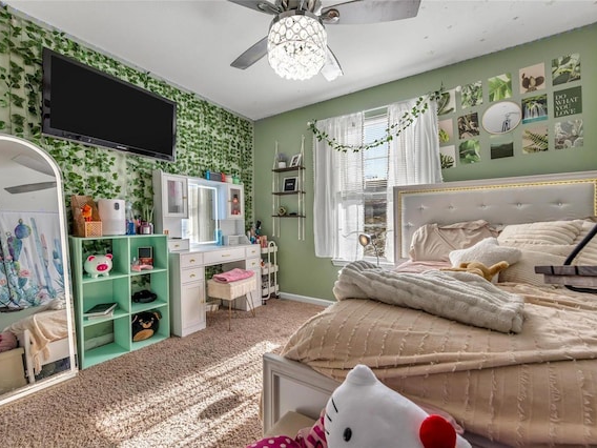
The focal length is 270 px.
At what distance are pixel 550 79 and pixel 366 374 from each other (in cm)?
303

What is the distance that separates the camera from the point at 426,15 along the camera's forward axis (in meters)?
2.08

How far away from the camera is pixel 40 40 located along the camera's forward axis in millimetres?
2120

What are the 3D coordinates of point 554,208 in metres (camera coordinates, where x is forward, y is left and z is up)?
(2.18, -2.04, 0.12)

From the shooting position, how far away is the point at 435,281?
1.08m

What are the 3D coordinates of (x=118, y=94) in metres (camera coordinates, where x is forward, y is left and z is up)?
(2.50, 1.66, 1.20)

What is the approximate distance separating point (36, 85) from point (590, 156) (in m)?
4.42

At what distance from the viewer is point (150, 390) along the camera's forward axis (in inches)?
71.4

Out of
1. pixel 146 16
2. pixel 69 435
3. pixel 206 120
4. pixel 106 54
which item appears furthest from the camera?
pixel 206 120

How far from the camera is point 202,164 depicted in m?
3.39

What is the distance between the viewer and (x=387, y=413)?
0.64 m

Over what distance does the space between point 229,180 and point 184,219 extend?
0.81 meters

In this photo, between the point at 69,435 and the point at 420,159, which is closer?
the point at 69,435

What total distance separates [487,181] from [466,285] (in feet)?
5.90

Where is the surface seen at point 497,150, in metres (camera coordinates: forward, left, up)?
(2.55, -1.86, 0.68)

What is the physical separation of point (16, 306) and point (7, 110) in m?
1.41

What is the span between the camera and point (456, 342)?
32.7 inches

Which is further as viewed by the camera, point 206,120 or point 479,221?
point 206,120

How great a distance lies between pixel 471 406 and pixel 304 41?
173 cm

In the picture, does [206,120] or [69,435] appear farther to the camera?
[206,120]

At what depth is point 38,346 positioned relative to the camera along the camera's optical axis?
1872 millimetres

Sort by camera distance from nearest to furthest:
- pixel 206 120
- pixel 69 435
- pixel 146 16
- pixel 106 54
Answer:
pixel 69 435 < pixel 146 16 < pixel 106 54 < pixel 206 120

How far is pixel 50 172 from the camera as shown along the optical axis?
2.03m
